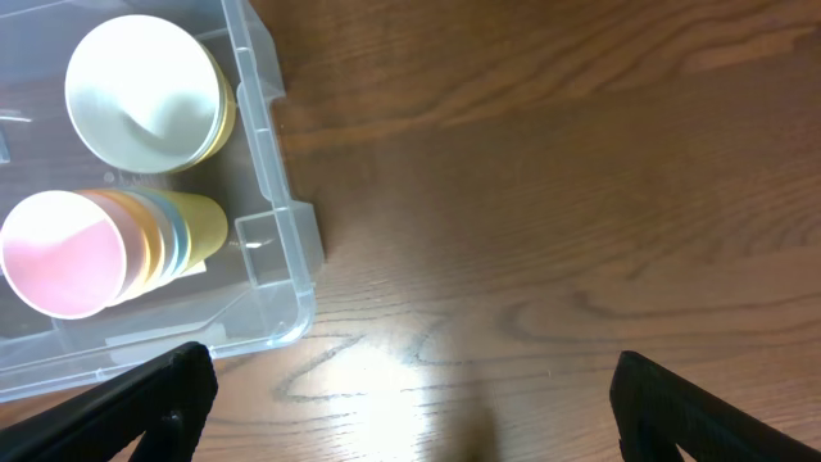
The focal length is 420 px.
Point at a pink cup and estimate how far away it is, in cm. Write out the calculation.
Location: (60, 238)
Edge pixels: (63, 191), (63, 317)
Size in pixels = 317 - 191 = 126 px
Real size ≈ 7.4 cm
Distance = focal length × real size / size in pixels = 420 × 7.4 / 126 = 24.7 cm
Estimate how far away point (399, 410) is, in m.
0.42
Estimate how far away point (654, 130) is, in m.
0.38
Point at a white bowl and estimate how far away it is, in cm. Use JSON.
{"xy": [144, 91], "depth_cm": 36.2}
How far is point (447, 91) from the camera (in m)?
0.38
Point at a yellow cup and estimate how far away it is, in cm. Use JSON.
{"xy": [200, 211], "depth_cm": 34.7}
